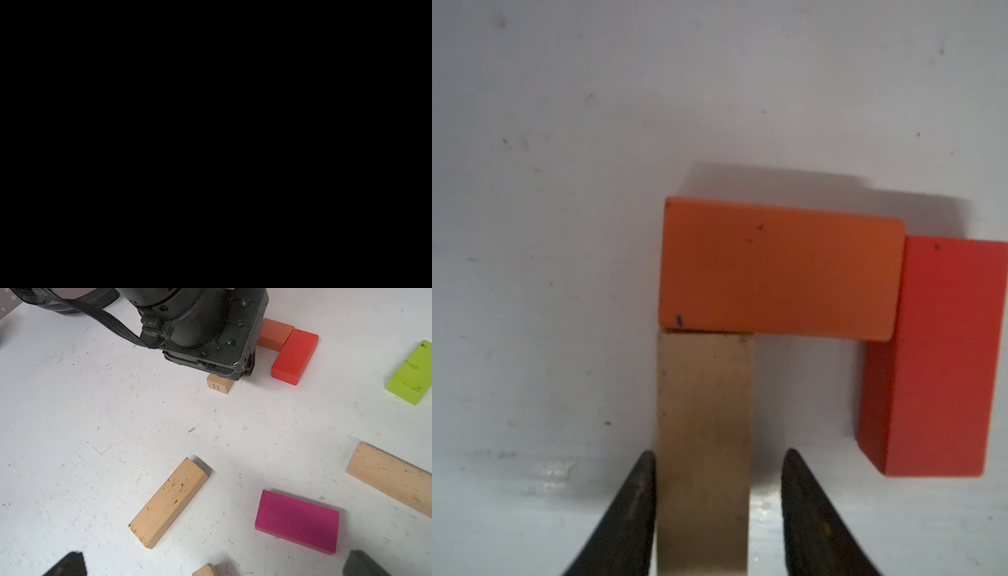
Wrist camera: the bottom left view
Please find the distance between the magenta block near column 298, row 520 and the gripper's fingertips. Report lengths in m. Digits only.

0.131

